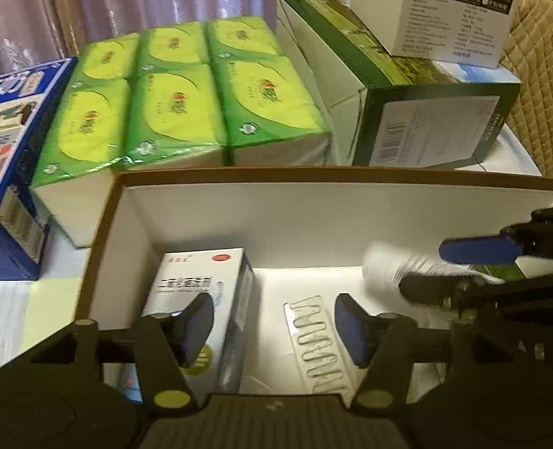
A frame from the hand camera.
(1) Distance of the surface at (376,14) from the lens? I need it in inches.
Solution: 11.0in
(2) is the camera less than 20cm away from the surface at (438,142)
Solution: no
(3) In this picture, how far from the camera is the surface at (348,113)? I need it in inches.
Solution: 11.5in
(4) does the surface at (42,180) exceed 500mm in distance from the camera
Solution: no
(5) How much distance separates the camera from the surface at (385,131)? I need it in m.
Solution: 0.287m
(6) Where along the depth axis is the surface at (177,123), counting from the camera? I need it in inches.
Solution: 10.1in
